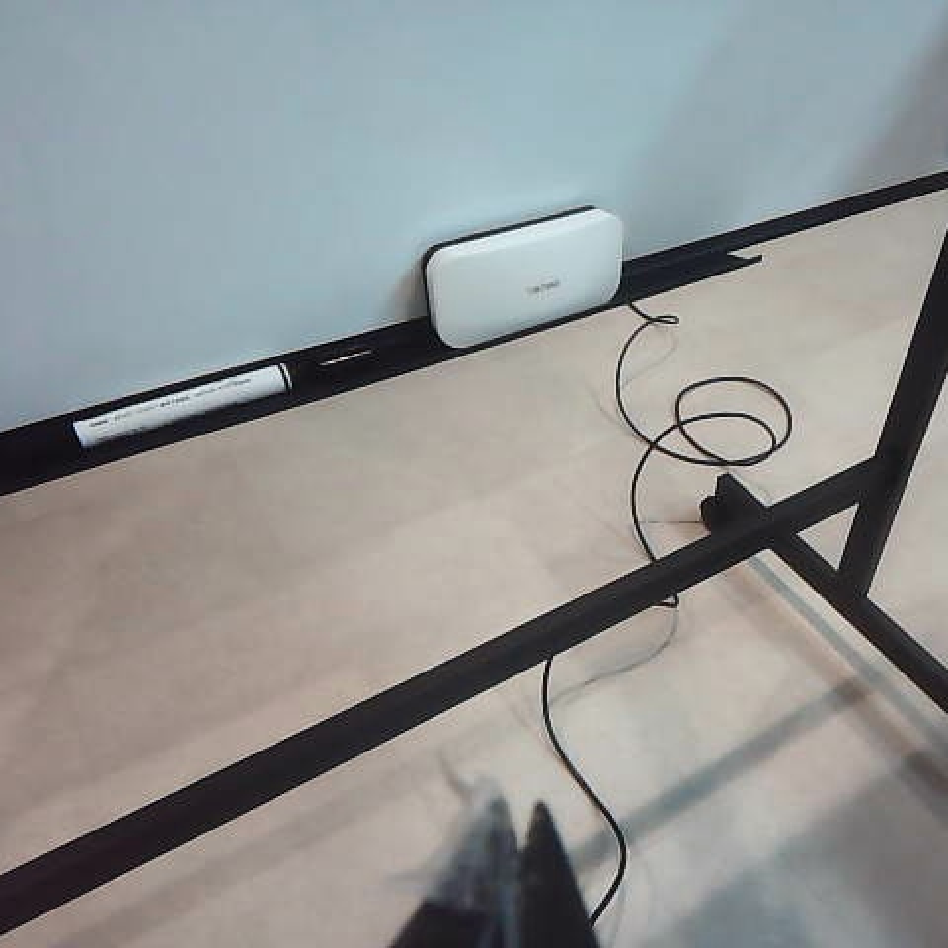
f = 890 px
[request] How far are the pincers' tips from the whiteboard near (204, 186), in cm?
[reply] 42.6 centimeters, roughly.
